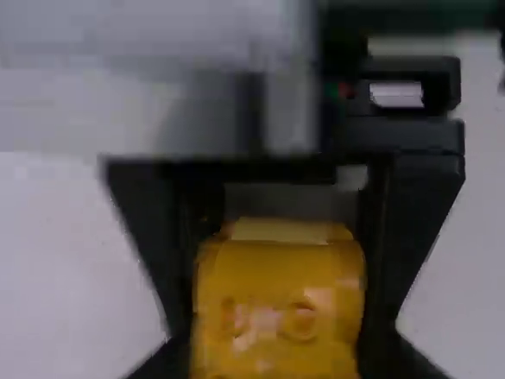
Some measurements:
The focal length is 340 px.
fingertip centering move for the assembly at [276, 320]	Left by 0.2 cm / up by 1.3 cm.
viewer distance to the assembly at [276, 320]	8.1 cm.
